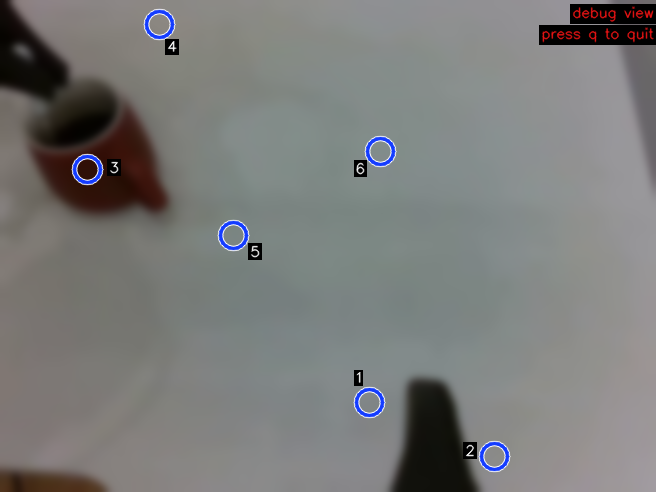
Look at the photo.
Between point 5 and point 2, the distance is 277 millimeters.
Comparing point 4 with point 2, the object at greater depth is point 4.
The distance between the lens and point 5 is 550 millimeters.
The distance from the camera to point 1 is 476 millimeters.
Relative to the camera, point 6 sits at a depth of 594 millimeters.
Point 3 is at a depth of 522 millimeters.
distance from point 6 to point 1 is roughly 243 millimeters
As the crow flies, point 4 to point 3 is 240 millimeters.
